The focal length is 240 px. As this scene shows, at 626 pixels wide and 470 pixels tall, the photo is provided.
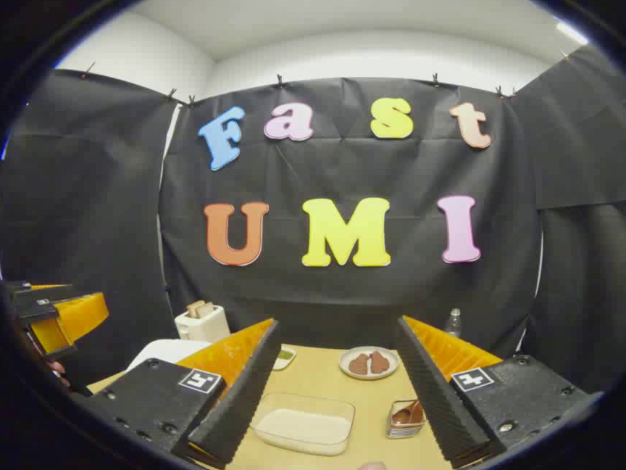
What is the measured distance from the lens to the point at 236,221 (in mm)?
989

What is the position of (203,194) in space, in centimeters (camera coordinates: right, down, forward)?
(-53.4, -21.7, 102.5)

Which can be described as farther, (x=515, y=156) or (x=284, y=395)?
(x=515, y=156)

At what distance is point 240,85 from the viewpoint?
112.8 centimetres

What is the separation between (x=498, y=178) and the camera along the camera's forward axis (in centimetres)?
77.4

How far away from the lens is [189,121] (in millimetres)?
997

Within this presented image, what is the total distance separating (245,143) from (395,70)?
1.005m

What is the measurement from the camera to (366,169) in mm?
938

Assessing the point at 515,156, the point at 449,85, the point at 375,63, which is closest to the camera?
the point at 515,156

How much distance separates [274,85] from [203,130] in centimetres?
47.8

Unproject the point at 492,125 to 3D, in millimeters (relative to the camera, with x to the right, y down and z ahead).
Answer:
(923, -657, 809)

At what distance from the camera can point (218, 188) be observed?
1022mm

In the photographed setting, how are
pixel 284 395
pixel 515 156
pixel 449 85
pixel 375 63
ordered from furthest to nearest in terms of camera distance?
pixel 375 63
pixel 449 85
pixel 515 156
pixel 284 395

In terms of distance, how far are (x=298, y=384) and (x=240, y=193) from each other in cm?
89.1

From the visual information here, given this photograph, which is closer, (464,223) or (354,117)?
(464,223)

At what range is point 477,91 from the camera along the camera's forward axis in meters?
0.837

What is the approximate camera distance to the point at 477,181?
2.647 ft

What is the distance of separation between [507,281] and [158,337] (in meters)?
1.614

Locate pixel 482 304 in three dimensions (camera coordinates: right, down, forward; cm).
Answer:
(71.6, 34.5, 75.8)

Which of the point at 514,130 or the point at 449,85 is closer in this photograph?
the point at 514,130

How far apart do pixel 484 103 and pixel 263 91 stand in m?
1.252

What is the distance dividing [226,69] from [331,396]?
6.978 ft

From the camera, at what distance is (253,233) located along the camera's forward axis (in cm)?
97.1
